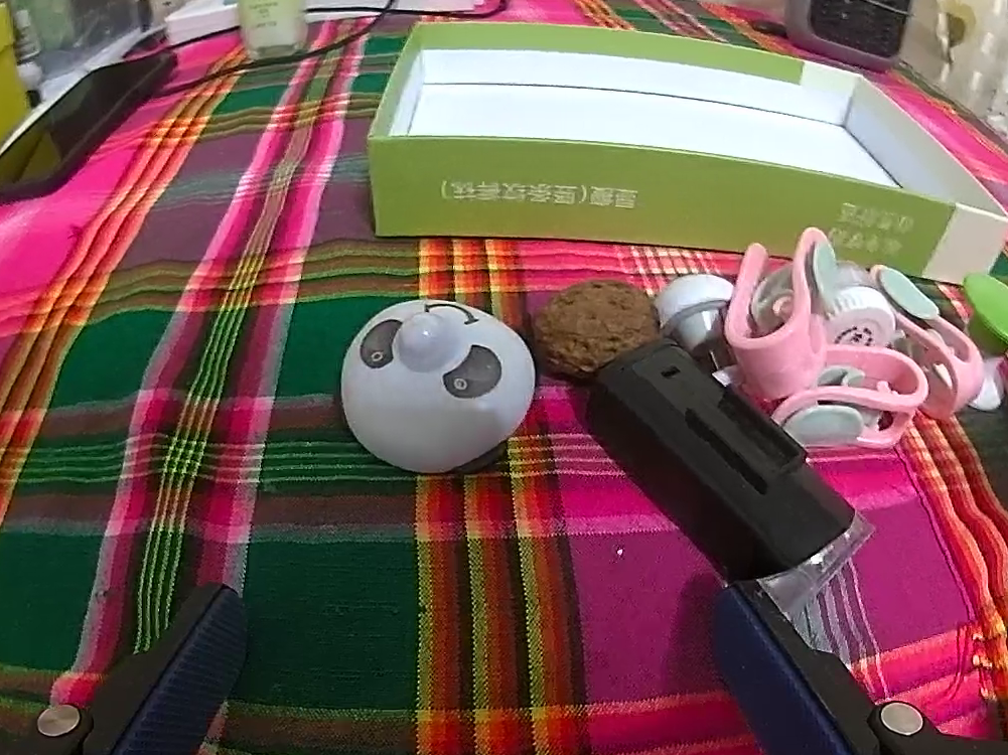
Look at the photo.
Moving straight from the camera at a steady speed, which of the grey panda-faced ball or the black phone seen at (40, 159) would be reached later?
Answer: the black phone
Which way would a fan aimed from the black phone at the grey panda-faced ball push the air, right or left as seen by the camera?
Answer: right
Which way should the black phone slide to reach the nearer side edge of the photo, right or left?
Answer: left
